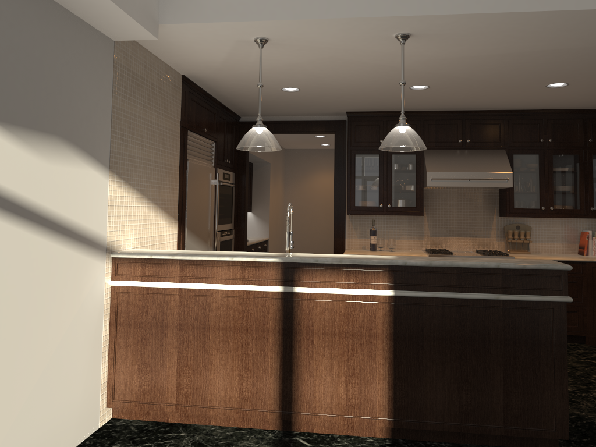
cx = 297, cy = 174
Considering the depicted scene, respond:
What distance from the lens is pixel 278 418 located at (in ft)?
10.4

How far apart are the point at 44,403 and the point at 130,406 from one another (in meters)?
0.72

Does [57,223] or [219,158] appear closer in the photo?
[57,223]

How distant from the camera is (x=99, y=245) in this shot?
10.6ft

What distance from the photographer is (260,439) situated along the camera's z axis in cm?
311

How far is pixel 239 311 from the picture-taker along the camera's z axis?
3.26 meters

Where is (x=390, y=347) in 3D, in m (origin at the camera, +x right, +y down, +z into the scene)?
(0.56, 1.05, 3.12)

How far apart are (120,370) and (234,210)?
329cm

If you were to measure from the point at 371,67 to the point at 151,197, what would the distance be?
82.1 inches

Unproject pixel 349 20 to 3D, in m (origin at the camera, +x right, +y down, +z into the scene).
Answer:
(0.33, -0.98, 3.25)

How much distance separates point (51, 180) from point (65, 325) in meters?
0.82

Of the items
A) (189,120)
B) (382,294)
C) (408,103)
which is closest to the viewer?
(382,294)

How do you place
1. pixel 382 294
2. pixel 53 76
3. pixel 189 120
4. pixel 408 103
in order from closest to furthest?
pixel 53 76 < pixel 382 294 < pixel 189 120 < pixel 408 103

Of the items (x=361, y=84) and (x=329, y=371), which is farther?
(x=361, y=84)

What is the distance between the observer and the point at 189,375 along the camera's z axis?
327 cm

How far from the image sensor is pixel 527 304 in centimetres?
303

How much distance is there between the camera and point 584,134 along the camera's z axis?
5.90m

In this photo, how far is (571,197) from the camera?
5877 mm

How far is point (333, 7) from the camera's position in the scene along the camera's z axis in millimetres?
3223

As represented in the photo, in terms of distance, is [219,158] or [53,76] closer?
[53,76]

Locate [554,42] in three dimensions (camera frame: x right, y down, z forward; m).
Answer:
(1.81, -0.93, 3.62)

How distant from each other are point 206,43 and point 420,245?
3847 mm

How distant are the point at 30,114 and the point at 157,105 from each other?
1.58m
